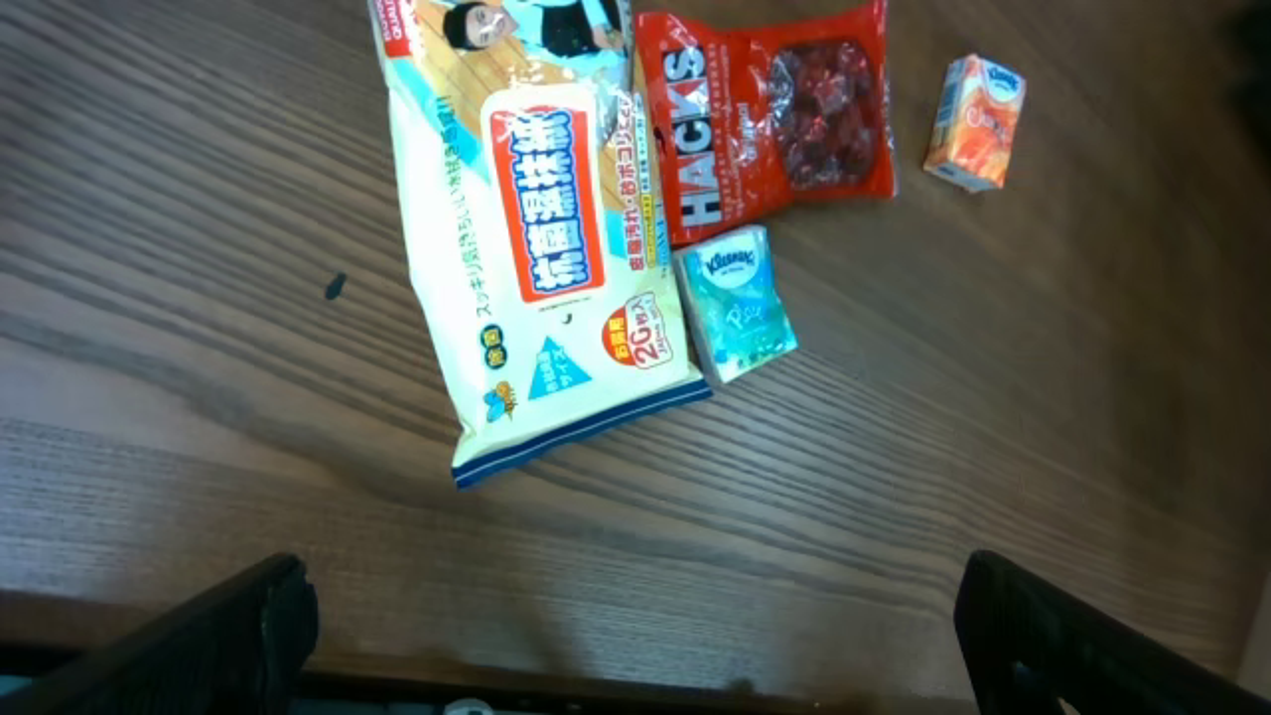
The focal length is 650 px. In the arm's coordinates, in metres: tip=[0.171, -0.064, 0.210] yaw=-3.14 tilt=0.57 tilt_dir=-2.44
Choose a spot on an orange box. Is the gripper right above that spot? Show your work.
Orange box: at (982, 100)
Going straight down, the gripper lands at: (418, 385)
Error right in the image ≈ 0.344 m
Error up in the image ≈ 0.170 m
Image right, in the arm's axes = (cos(yaw), sin(yaw)) = (cos(-3.14), sin(-3.14)) = (-1.000, -0.002)
Image up, in the arm's axes = (-sin(yaw), cos(yaw)) = (0.002, -1.000)
Move = error right * image right + error up * image up = 0.344 * (-1.000, -0.002) + 0.170 * (0.002, -1.000) = (-0.344, -0.171) m
New position = tip + move = (0.171, -0.064) + (-0.344, -0.171) = (-0.173, -0.235) m
Distance to move = sqrt((-0.344)^2 + (-0.171)^2) = 0.384 m
Lined up (within 0.02 m)? 0.384 >= 0.02, so no
